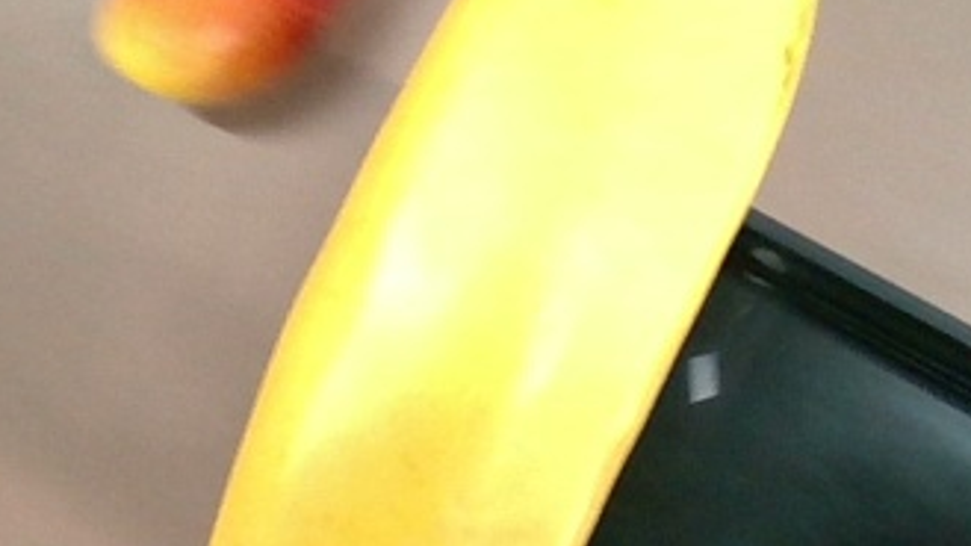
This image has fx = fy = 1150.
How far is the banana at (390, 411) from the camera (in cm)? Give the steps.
True span ≈ 3.4 cm
Endpoints: (266, 374), (613, 479)
Apparent span = √((613 − 266)² + (479 − 374)²) = 363 px
Depth = focal length × true span ÷ apparent span = 1150 × 3.4 ÷ 363 = 10.8 cm
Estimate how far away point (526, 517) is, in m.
0.104
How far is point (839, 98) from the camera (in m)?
0.334
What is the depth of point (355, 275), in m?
0.106
